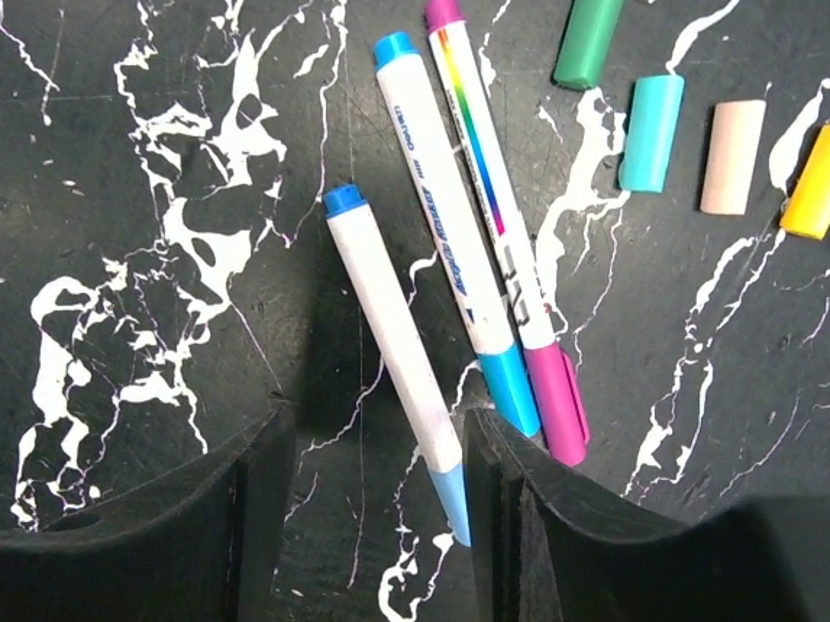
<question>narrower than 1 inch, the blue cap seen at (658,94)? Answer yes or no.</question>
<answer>Yes</answer>
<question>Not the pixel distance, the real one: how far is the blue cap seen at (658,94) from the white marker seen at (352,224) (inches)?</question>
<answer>Roughly 3.6 inches</answer>
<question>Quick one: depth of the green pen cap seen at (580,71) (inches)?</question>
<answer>Roughly 6.0 inches</answer>
